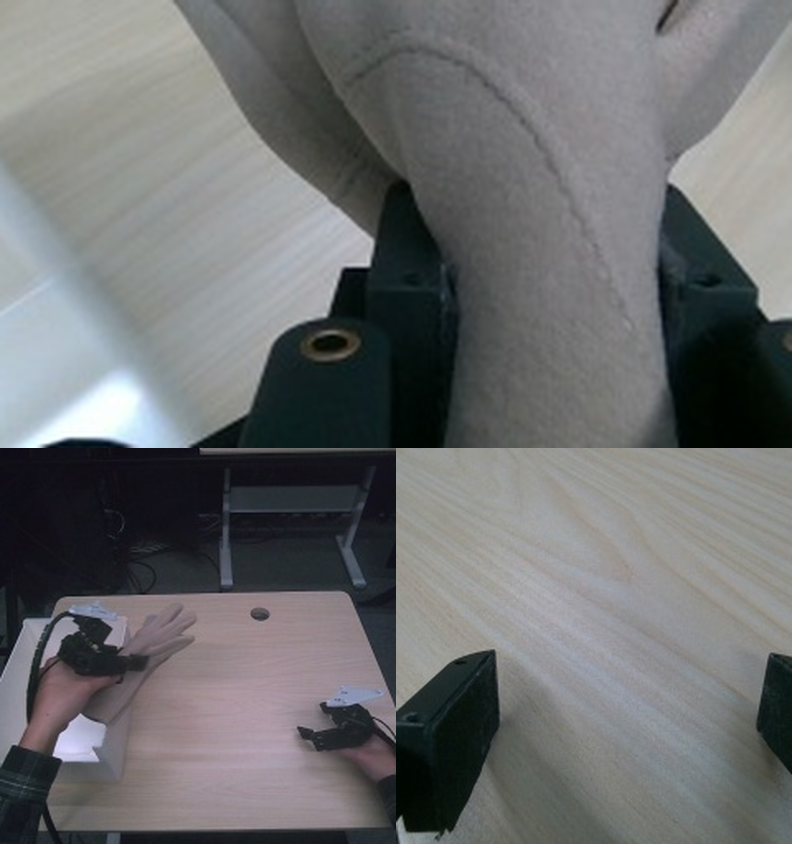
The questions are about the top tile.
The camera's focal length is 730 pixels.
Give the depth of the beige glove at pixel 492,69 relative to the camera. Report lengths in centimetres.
Around 8.3 centimetres.

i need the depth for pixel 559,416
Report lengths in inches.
About 2.9 inches.

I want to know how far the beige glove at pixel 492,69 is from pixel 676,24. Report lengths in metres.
Looks like 0.033 metres.

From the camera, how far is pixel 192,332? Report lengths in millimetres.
I'd say 296 millimetres.

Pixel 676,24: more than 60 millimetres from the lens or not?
yes

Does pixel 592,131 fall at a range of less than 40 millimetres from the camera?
no

